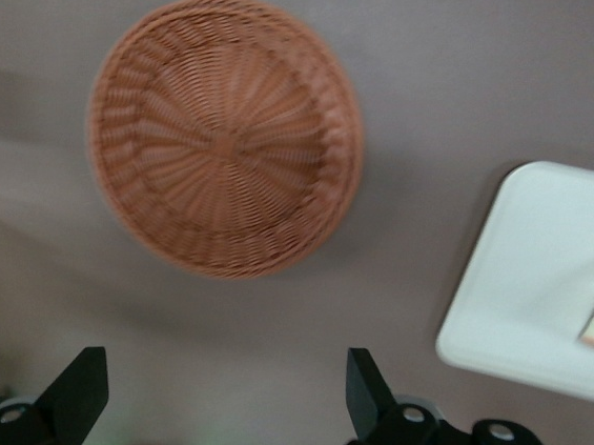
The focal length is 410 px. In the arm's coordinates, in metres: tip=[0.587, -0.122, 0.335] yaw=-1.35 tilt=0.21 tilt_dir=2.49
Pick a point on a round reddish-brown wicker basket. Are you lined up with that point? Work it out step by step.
Round reddish-brown wicker basket: pixel (226, 130)
Where the gripper would land: (293, 185)
Offset right in the image ≈ -0.077 m
Offset up in the image ≈ 0.061 m
Image right, in the arm's axes = (cos(yaw), sin(yaw)) = (cos(-1.35), sin(-1.35)) = (0.219, -0.976)
Image up, in the arm's axes = (-sin(yaw), cos(yaw)) = (0.976, 0.219)
Move = offset right · image right + offset up · image up = -0.077 · (0.219, -0.976) + 0.061 · (0.976, 0.219) = (0.043, 0.089) m
Goal = tip + move = (0.587, -0.122) + (0.043, 0.089) = (0.630, -0.033) m
Distance to move = √(0.043² + 0.089²) = 0.099 m
Lined up (within 0.02 m)? 0.099 ≥ 0.02, so no
